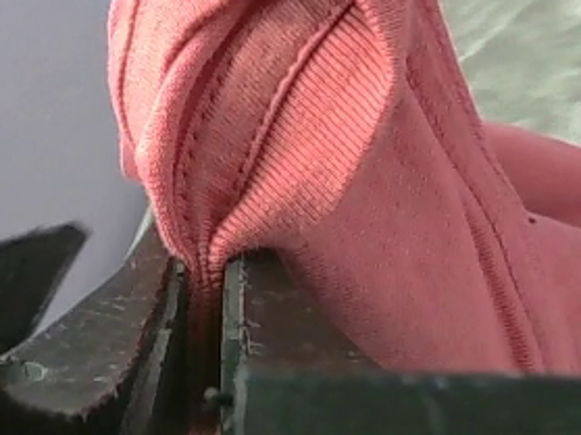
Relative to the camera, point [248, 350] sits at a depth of 83 millimetres.
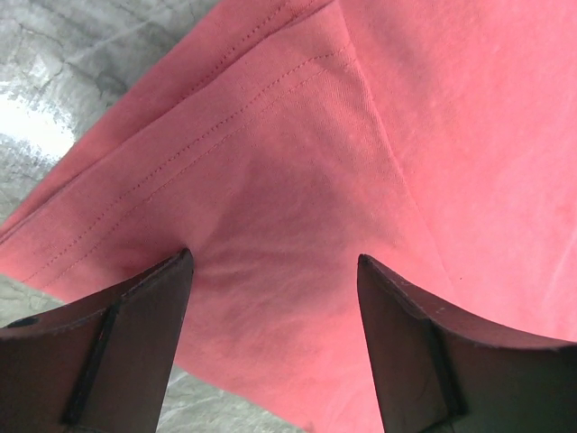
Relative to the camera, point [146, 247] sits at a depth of 144 millimetres.
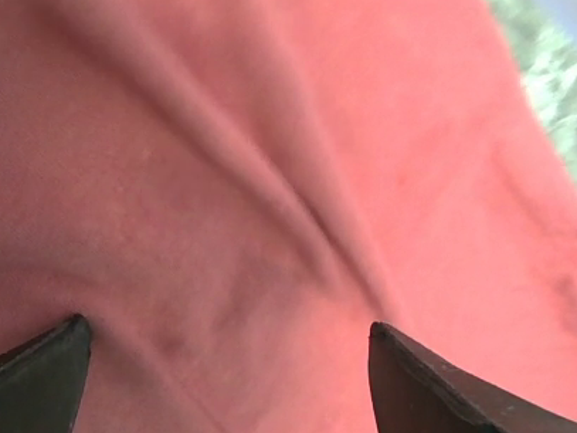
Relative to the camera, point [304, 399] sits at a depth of 198 millimetres.
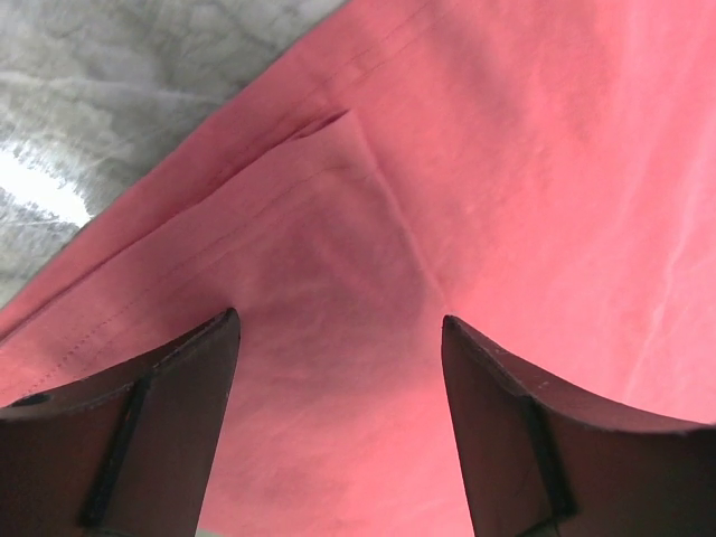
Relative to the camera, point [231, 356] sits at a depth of 140 millimetres.
